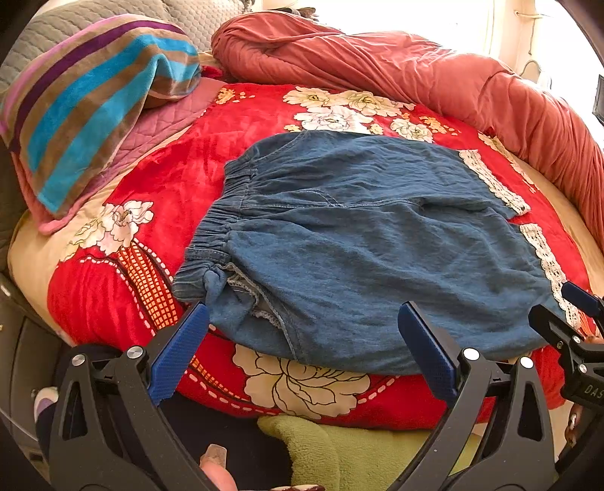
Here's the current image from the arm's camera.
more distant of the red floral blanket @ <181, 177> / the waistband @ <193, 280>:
red floral blanket
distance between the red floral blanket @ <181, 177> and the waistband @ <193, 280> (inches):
7.9
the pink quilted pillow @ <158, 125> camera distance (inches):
16.2
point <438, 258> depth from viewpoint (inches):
7.9
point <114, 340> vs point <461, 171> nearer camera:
point <114, 340>
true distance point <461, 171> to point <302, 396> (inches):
17.0
